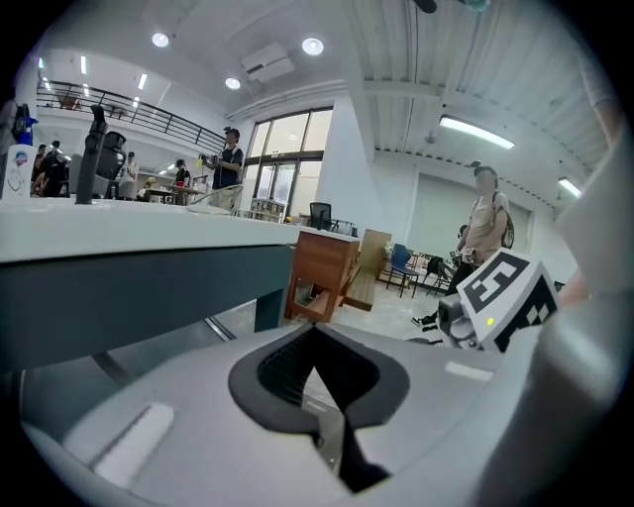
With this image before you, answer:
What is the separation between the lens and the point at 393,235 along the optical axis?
121.39 inches

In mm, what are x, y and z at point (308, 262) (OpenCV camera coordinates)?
(-20, 91, 1048)

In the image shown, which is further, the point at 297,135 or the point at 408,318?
the point at 297,135

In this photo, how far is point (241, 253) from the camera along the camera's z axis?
0.537ft

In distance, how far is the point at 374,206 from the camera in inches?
126.03

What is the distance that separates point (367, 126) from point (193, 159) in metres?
5.780

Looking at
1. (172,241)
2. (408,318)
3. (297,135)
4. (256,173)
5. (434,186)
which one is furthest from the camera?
(256,173)

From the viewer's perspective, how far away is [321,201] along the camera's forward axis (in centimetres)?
368.7

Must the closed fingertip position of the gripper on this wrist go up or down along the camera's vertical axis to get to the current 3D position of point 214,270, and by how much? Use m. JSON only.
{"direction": "up", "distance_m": 0.032}

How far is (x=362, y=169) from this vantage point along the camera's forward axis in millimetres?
3219

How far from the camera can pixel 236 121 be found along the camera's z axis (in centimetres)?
487.3

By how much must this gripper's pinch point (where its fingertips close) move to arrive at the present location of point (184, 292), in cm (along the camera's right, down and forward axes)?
(-12.4, -1.4, 0.1)

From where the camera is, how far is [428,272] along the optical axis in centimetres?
277.3

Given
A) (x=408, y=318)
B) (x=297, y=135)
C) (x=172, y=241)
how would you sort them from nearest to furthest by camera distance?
(x=172, y=241)
(x=408, y=318)
(x=297, y=135)

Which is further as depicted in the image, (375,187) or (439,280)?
(375,187)

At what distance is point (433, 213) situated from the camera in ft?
9.096

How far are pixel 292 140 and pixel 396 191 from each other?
3628 mm

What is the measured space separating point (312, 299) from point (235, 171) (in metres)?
1.876

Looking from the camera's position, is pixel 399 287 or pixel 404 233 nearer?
pixel 399 287

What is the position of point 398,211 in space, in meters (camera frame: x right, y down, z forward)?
(1.940, -0.859, 2.997)

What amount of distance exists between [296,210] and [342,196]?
146.8cm

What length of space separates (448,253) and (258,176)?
6.032 metres

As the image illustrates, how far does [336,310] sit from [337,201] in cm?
277.4

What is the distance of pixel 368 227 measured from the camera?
3.306 m

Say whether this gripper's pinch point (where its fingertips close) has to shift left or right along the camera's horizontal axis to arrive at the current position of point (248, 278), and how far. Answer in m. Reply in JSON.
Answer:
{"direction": "left", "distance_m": 0.089}

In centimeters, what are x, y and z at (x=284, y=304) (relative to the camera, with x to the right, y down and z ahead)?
(-5.2, 10.8, 28.3)

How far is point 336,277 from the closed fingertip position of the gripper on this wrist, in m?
0.885
